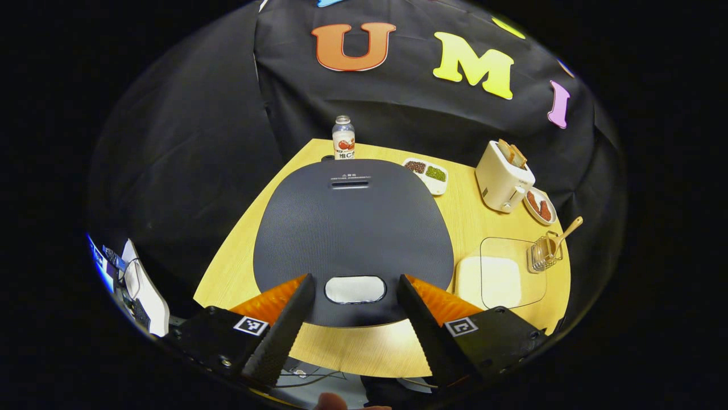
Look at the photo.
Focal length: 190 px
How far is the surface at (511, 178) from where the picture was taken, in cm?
33.0 centimeters or so.
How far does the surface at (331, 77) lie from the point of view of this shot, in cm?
Around 51.2 centimeters.
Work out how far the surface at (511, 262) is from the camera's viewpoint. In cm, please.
29.7 centimeters from the camera.
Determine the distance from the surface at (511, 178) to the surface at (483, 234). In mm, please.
The distance is about 176 millimeters.
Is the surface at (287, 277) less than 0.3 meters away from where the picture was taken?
Yes
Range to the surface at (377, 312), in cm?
Roughly 12.9 centimeters.
